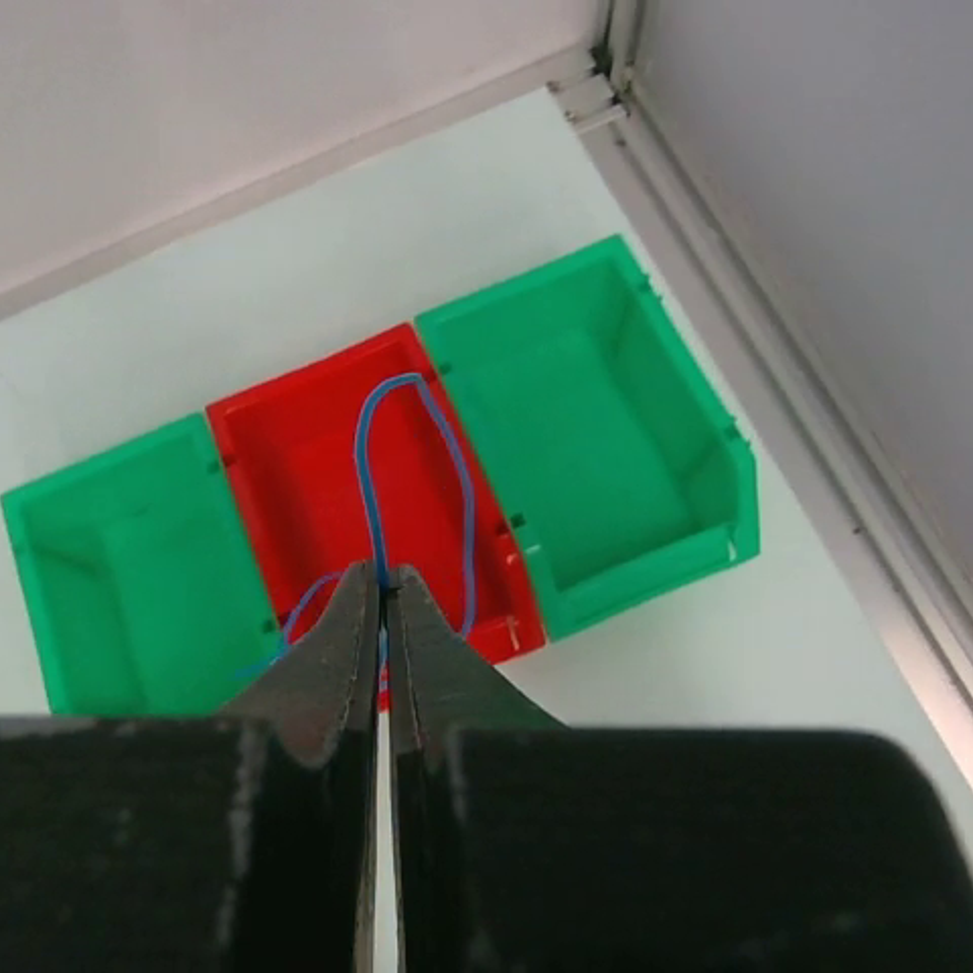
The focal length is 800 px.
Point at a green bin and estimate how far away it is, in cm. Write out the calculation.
Position in the image: (617, 461)
Endpoints: (532, 271), (669, 588)
Size in pixels = √((669 - 532)² + (588 - 271)²) = 345 px
Actual size ≈ 18.1 cm
Depth = focal length × actual size / size in pixels = 800 × 18.1 / 345 = 42.0 cm
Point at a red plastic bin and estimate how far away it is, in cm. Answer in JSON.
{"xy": [284, 434], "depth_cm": 46.4}
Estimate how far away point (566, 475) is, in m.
0.465
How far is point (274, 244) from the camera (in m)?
0.542
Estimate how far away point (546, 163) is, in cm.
53.2
